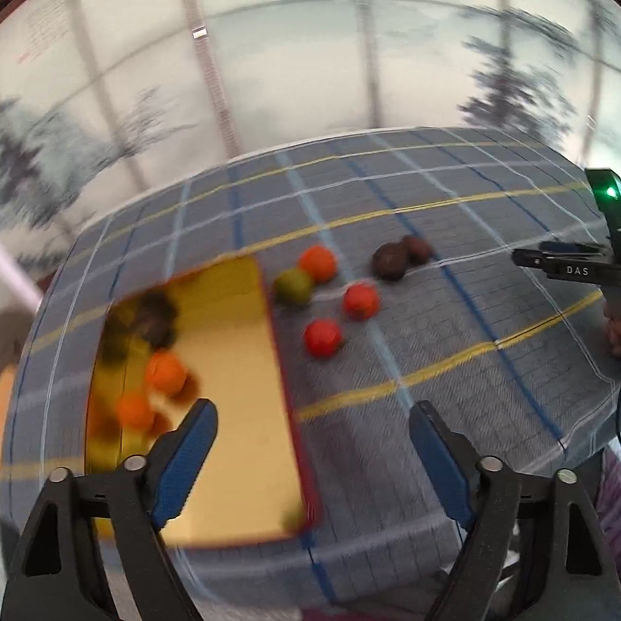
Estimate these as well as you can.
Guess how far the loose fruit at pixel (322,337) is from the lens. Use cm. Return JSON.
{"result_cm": 23.2}

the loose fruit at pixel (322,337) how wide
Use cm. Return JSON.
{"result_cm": 3.2}

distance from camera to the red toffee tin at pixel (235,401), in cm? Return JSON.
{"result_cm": 23.7}

